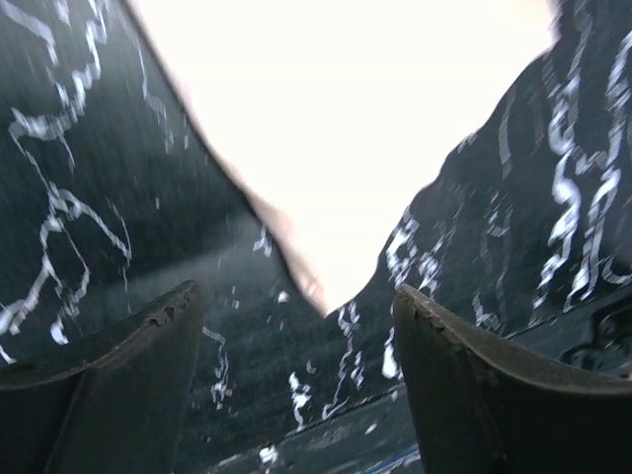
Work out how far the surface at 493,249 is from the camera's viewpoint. Approximately 28.7 centimetres.
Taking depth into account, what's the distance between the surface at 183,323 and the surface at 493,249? Approximately 22.6 centimetres.
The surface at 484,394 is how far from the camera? Approximately 7.6 centimetres.
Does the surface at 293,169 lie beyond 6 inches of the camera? Yep.
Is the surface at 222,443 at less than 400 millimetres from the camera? Yep.
